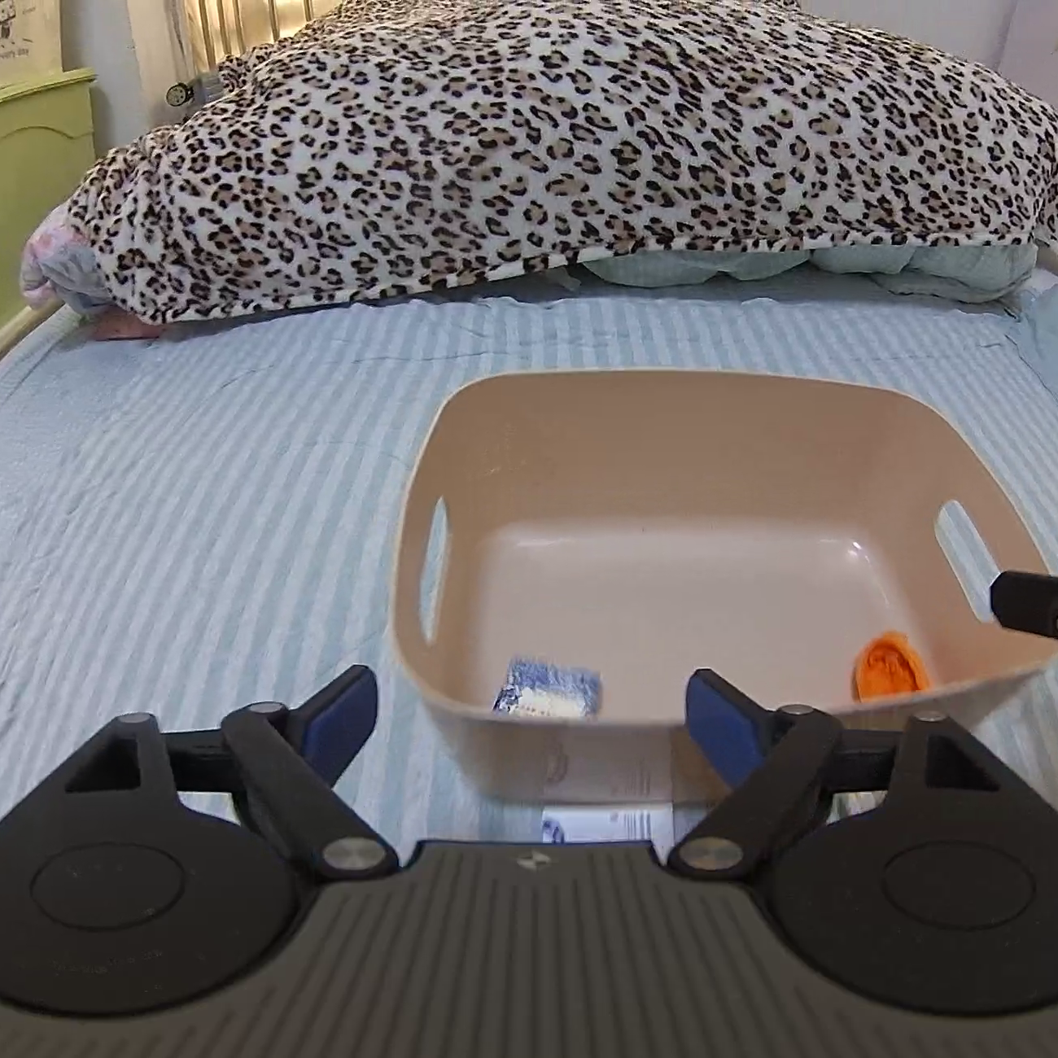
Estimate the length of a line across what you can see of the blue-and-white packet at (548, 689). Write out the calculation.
True size ≈ 4.7 cm
Edges: (503, 685), (600, 695)
Apparent size = √((600 − 503)² + (695 − 685)²) = 98 px
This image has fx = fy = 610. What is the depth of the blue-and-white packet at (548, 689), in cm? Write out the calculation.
Depth = focal length × true size / apparent size = 610 × 4.7 / 98 = 29.3 cm
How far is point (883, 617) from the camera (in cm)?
33.3
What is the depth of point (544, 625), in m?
0.343
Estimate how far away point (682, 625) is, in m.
0.338
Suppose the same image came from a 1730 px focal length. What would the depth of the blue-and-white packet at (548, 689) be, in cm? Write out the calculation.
Depth = focal length × true size / apparent size = 1730 × 4.7 / 98 = 83.0 cm
